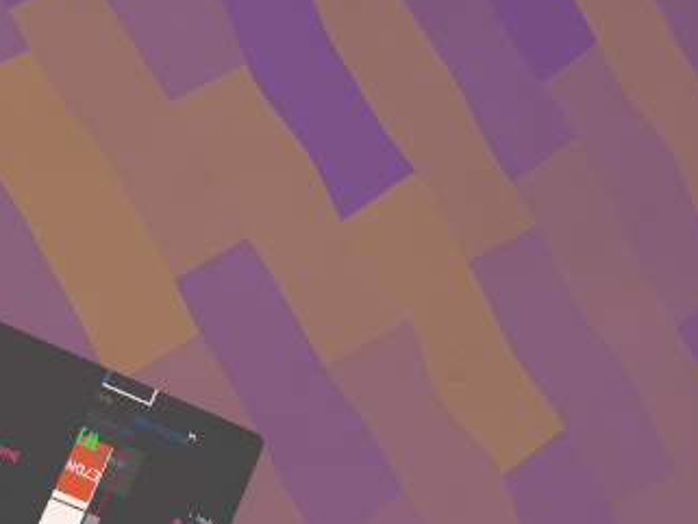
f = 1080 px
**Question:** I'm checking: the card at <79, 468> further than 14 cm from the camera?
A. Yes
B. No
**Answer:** A. Yes

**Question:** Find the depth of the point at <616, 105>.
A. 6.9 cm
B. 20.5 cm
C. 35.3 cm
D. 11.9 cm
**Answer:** C. 35.3 cm

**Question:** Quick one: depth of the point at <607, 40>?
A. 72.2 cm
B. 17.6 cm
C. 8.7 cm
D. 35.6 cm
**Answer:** D. 35.6 cm

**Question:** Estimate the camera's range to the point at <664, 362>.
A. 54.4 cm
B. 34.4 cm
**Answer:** B. 34.4 cm

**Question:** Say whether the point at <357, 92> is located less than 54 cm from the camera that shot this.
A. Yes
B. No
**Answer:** A. Yes

